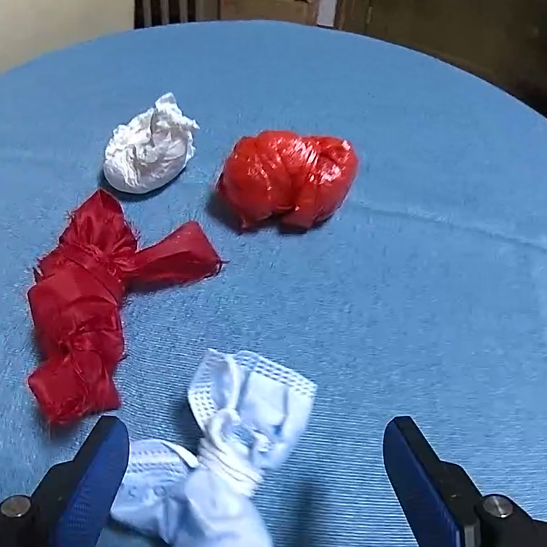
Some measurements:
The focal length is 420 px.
Is the 3.2 centimetres opening of the gripper too small for the red bag @ (287, 180)?
Yes
Should the pale blue knotted bag @ (216, 472) go down or up in the frame in order to reach the red bag @ (287, 180)?
up
Benchmarked against the red bag @ (287, 180), is the pale blue knotted bag @ (216, 472) farther or closer from the viewer's standpoint?
closer
